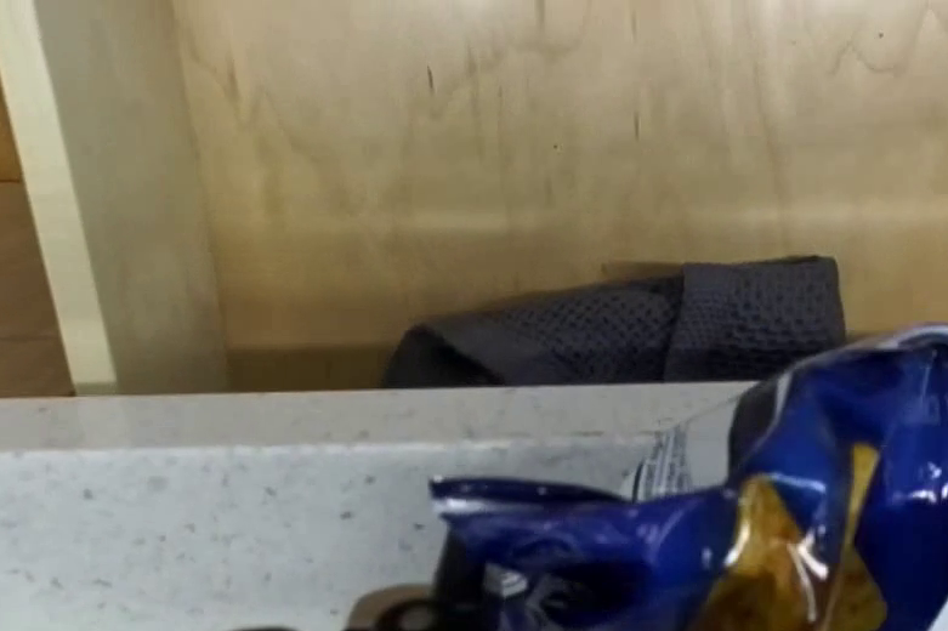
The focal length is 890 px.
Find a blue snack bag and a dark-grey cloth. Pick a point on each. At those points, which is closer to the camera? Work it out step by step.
Blue snack bag: at (771, 556), depth ≈ 13.5 cm
Dark-grey cloth: at (711, 323), depth ≈ 31.0 cm
Comparison: 13.5 < 31.0
Closer: blue snack bag
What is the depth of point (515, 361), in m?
0.31
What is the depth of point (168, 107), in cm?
30.4
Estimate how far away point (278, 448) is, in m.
0.20
